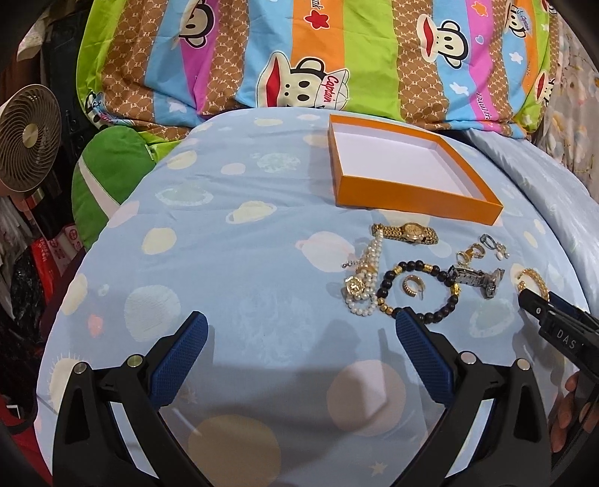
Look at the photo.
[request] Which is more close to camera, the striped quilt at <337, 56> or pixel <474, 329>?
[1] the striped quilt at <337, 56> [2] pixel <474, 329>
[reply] 2
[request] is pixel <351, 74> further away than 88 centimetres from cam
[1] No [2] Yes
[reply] 1
